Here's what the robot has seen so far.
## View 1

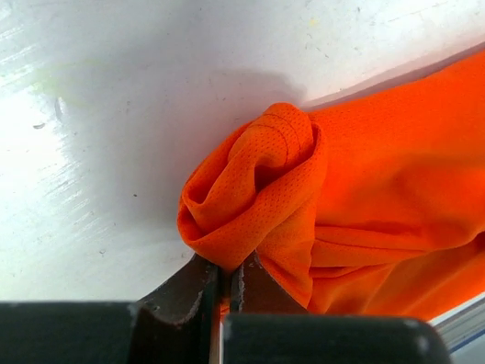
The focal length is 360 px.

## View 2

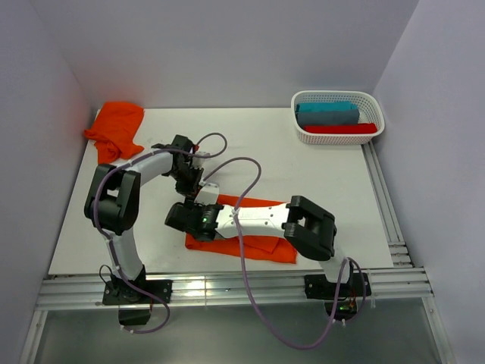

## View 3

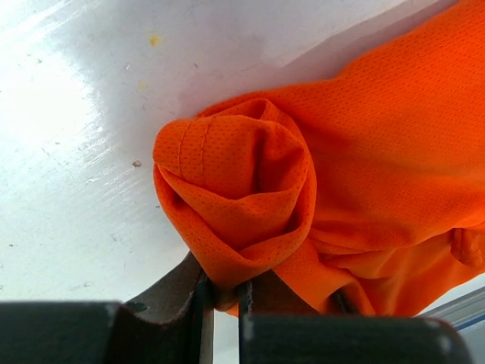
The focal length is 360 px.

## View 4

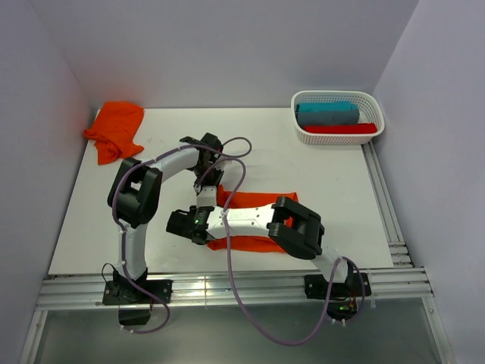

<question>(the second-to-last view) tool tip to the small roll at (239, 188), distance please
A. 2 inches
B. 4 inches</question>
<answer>A.</answer>
